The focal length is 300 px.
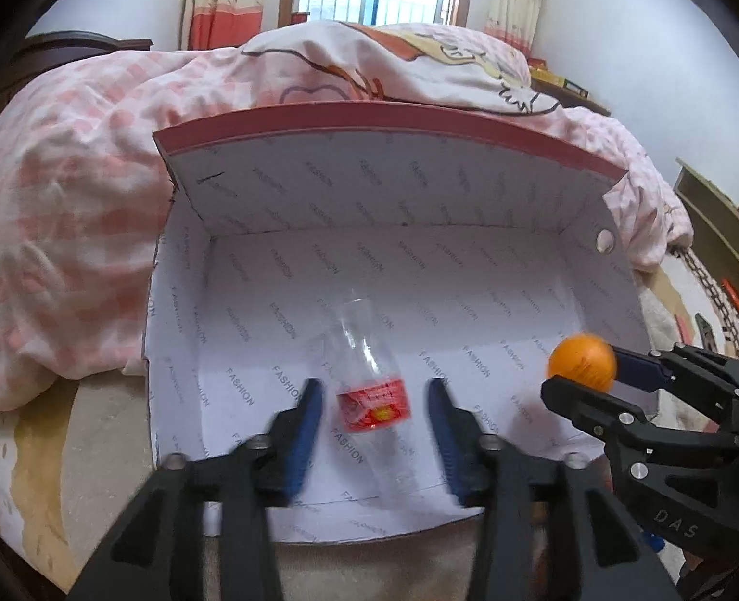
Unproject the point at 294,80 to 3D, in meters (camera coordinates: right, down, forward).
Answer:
(-0.048, -0.141, 0.146)

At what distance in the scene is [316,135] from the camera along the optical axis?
0.374 feet

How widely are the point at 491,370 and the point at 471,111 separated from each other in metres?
0.171

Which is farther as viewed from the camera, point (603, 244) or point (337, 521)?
point (603, 244)

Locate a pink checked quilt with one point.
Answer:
(79, 217)

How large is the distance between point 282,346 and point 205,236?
0.273ft

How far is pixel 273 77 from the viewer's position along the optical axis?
14.0 centimetres

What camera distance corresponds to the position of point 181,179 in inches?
4.56

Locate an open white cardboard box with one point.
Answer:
(252,352)

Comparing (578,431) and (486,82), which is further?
(486,82)

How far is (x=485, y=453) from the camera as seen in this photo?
7.1 cm

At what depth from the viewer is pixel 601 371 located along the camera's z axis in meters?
0.104

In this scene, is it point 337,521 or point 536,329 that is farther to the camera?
point 536,329

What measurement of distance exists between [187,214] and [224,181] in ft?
0.093

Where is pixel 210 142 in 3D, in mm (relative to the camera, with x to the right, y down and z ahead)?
(-70, -69, 102)

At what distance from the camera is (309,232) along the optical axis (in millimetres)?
179

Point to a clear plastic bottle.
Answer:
[373, 410]

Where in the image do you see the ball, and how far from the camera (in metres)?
(581, 364), 0.109 metres

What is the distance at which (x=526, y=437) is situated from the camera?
14.7cm

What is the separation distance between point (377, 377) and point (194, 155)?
136 mm

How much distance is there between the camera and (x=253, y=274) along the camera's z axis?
165 millimetres
